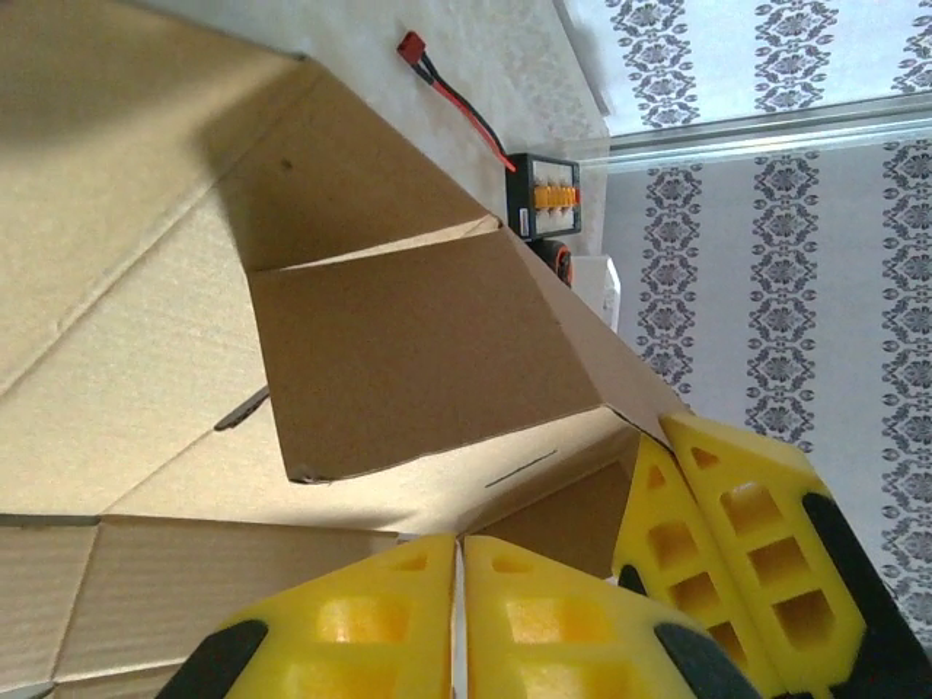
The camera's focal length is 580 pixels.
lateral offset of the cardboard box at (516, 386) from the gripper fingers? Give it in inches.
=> 0.4 inches to the right.
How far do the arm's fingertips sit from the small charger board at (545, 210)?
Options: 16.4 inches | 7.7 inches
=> 16.4 inches
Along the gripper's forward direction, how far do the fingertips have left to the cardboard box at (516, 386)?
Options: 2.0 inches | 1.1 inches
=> 1.1 inches
